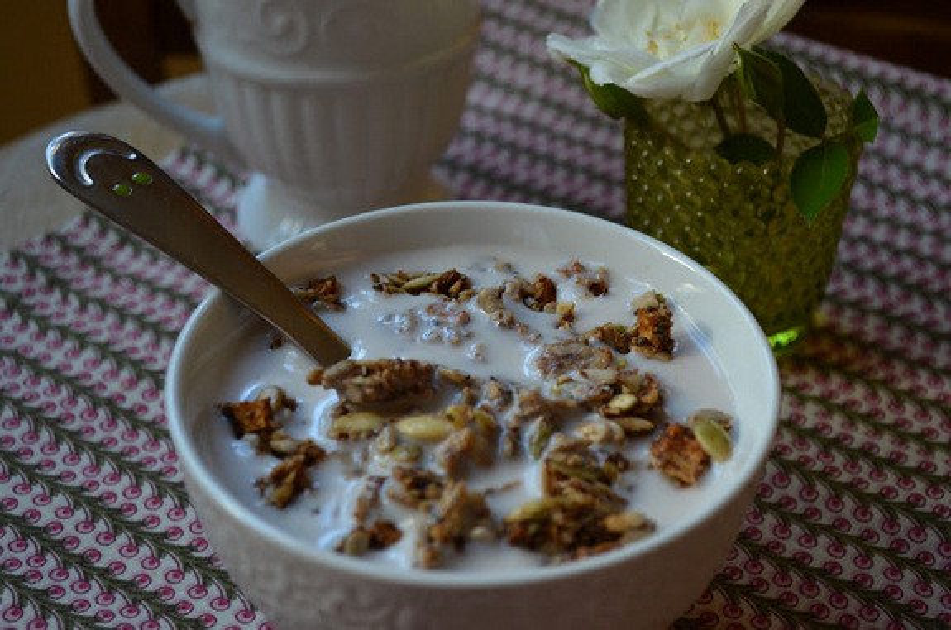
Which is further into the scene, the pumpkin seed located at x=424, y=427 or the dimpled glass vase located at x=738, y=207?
the dimpled glass vase
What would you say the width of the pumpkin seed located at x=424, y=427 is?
5 millimetres
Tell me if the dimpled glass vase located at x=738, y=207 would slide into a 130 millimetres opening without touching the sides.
yes
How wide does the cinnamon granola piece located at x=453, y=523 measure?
12 millimetres
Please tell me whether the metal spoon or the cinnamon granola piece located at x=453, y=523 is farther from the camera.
the metal spoon
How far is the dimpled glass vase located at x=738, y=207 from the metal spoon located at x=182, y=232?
138 millimetres
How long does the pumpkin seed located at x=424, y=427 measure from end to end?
11 millimetres
